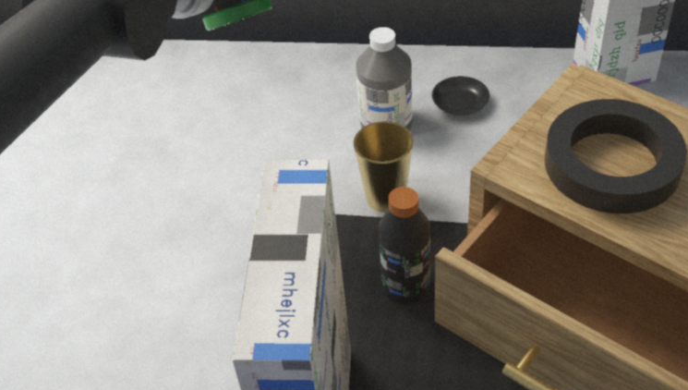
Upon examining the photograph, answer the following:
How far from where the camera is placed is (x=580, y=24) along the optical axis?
1.20m

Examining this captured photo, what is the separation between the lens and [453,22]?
133.5 cm

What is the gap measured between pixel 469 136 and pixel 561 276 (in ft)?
1.18

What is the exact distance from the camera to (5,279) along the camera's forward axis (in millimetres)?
1067

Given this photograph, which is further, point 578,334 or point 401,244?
point 401,244

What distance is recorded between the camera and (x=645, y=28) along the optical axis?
1148mm

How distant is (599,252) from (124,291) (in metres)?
0.53

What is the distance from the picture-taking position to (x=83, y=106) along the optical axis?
1266 mm

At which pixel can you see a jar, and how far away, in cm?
(237, 0), 91.1 cm

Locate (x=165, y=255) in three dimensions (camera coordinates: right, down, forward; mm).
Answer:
(-209, 71, 1075)

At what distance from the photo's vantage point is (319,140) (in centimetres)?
118.8

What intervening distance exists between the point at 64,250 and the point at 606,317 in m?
0.63

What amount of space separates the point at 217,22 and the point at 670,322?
51.9cm

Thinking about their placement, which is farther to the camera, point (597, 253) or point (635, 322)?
point (597, 253)

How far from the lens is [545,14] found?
130.6cm

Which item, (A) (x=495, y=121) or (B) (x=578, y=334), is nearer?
(B) (x=578, y=334)

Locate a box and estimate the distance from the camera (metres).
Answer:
(294,298), 0.661 metres

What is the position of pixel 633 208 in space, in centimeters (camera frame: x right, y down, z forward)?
(23.8, 1.1, 75.0)

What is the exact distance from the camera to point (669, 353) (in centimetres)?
79.0
